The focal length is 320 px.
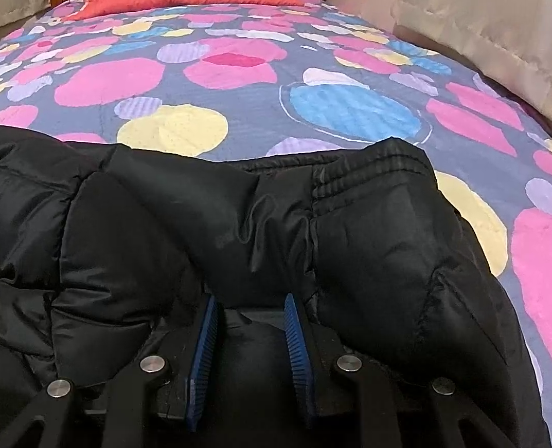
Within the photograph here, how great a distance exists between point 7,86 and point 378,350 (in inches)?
23.36

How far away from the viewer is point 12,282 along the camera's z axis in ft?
0.268

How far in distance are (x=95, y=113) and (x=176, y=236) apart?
0.774 feet

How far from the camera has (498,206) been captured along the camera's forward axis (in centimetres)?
21.4

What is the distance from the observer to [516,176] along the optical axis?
25.3cm

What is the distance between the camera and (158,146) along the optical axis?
9.07 inches

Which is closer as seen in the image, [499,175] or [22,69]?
[499,175]

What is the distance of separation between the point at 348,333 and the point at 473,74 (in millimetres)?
658

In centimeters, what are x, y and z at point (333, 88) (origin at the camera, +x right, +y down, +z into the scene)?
(6.9, -15.8, 34.2)

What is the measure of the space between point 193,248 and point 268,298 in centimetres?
3.4

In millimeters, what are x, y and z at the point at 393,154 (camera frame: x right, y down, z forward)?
(41, -24, 103)

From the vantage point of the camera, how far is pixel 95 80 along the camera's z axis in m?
0.329

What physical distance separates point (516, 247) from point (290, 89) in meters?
0.271

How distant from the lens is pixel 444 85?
0.445 m

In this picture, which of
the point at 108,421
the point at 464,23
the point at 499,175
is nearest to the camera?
the point at 108,421

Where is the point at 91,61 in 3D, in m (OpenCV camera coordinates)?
(-0.285, -0.259, 0.387)

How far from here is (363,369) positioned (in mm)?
71

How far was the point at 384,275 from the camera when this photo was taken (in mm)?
91

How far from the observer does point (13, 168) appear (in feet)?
0.285

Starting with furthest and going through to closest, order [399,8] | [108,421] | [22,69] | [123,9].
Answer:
[123,9]
[399,8]
[22,69]
[108,421]

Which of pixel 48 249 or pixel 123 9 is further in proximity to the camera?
pixel 123 9

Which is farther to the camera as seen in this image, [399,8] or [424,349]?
[399,8]

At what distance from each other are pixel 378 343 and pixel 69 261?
0.334ft
